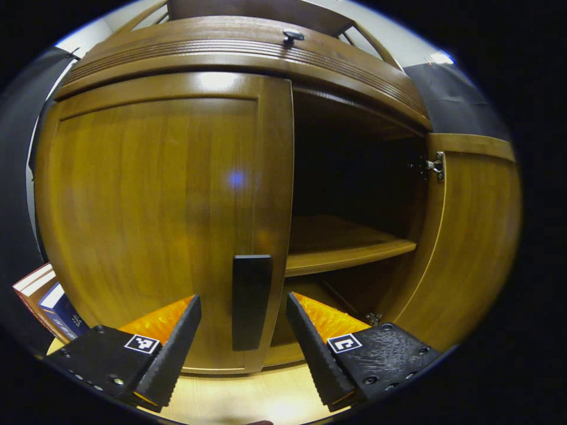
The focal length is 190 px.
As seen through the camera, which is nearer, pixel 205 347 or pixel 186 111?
pixel 186 111

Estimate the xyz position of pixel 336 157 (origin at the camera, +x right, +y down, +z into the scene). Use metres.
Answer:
(0.148, -0.166, 0.482)

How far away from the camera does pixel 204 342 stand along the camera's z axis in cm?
17.1

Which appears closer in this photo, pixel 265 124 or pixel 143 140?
pixel 143 140

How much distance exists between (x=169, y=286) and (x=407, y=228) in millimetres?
373

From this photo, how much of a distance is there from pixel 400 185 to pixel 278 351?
0.438m

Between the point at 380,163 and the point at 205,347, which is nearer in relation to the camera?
the point at 205,347

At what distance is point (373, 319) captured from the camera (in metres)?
0.333

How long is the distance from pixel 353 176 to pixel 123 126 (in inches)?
18.63

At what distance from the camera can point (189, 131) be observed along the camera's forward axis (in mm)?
119

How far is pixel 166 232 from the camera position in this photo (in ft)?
0.426

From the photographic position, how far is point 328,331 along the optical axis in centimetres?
8.5

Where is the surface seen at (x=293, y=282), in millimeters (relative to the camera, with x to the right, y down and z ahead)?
(42, 265, 596)

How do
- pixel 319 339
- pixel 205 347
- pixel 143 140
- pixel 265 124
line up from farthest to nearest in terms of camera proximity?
1. pixel 205 347
2. pixel 265 124
3. pixel 143 140
4. pixel 319 339

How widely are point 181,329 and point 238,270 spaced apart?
0.074 metres

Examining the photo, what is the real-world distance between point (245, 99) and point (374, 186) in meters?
0.349

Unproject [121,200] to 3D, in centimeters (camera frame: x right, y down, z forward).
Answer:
(-12.7, -1.2, 10.9)

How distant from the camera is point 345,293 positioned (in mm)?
475

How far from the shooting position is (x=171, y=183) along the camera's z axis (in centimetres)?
12.4

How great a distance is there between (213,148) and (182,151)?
0.97 inches

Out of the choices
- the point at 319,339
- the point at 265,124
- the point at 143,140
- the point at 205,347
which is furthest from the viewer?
the point at 205,347

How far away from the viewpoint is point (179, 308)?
104 millimetres

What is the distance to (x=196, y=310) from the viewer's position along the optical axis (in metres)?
0.119
